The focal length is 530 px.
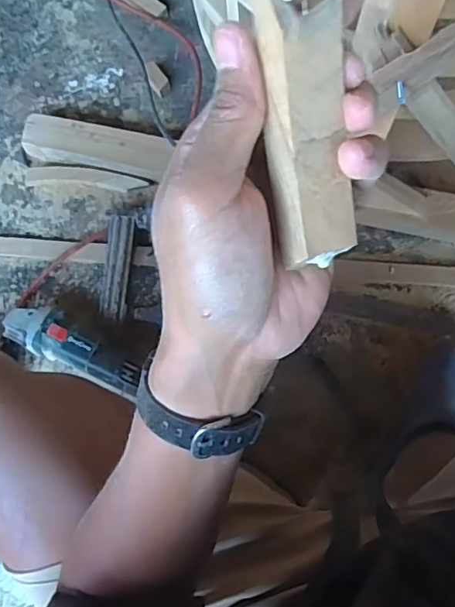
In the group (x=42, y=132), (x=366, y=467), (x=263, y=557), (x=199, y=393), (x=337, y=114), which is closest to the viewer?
(x=337, y=114)

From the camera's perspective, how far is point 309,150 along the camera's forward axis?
19.3cm

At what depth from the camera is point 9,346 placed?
2.555 feet

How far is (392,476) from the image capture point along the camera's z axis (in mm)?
677

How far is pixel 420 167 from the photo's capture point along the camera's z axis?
2.684ft

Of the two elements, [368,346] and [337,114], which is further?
[368,346]

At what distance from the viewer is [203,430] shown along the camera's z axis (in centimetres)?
24.2

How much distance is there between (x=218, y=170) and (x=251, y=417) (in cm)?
11.7

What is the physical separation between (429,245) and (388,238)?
6.0 centimetres

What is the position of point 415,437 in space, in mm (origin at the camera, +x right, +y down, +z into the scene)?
(226, 163, 650)

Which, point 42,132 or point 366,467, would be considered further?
point 42,132

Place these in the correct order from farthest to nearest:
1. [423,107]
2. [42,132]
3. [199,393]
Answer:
1. [42,132]
2. [423,107]
3. [199,393]

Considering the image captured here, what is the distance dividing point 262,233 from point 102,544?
0.219 meters

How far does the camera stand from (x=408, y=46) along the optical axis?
0.462 meters

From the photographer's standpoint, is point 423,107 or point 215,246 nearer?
point 215,246

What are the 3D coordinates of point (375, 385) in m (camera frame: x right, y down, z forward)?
(0.209, 0.117, 0.764)

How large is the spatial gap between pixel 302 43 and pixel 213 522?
0.250m

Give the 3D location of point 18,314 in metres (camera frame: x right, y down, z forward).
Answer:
(-0.298, 0.017, 0.746)

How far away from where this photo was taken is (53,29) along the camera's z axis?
900mm

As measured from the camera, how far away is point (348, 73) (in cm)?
19.1

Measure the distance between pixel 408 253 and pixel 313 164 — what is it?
65.3 cm

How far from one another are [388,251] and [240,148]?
655 millimetres

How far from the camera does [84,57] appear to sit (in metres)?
0.887
